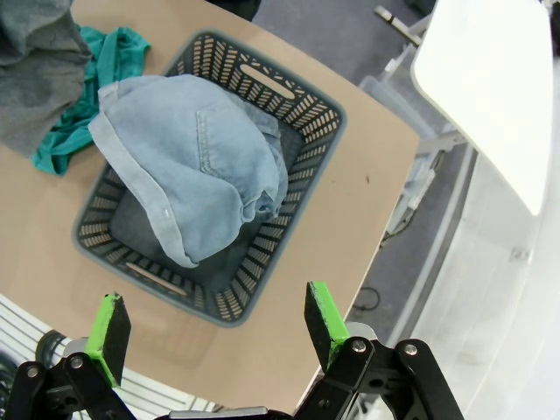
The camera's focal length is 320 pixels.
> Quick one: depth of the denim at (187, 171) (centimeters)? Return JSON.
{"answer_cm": 29.3}
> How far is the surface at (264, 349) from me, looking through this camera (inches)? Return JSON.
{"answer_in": 18.7}
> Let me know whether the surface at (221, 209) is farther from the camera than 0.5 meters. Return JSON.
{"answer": false}
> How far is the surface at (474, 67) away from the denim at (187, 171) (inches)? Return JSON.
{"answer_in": 29.4}
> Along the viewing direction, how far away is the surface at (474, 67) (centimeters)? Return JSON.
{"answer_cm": 63.1}
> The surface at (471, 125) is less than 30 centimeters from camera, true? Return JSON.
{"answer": false}
